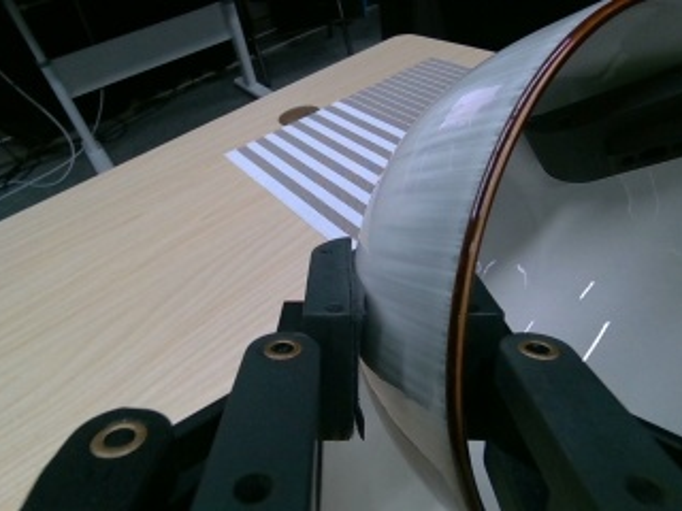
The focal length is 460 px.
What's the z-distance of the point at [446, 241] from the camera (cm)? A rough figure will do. That's 7 cm.
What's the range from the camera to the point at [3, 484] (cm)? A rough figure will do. The point at [3, 484] sits about 26 cm away.
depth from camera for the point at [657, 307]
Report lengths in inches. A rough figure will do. 6 in.
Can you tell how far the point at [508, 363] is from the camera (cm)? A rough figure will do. The camera is 7 cm from the point at [508, 363].
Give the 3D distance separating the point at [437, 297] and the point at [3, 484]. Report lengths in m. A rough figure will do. 0.30 m
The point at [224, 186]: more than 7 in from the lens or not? Yes
